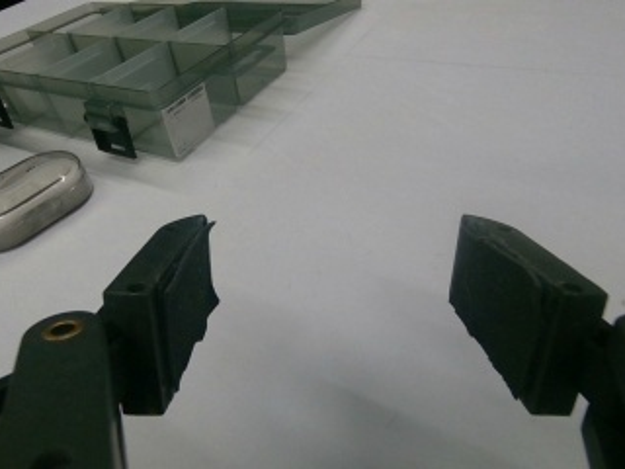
Question: camera to pixel (75, 256) distance pls
Give it in centimeters. Number only.
Answer: 18.7

Question: Farther one, pixel (395, 286) or pixel (131, 200)?
Answer: pixel (131, 200)

Question: Guess how far pixel (2, 370) is from the lens. Give it in centimeters. Number only.
Answer: 14.8

Question: depth of pixel (467, 413)
Give it in centimeters. Number only.
Answer: 12.4

Question: Need depth of pixel (442, 325) from the camera. Give it in centimeters. Number only.
Answer: 14.6

Question: How far is pixel (75, 256) located from pixel (467, 413), in centimeters? Number only.
Answer: 16.9

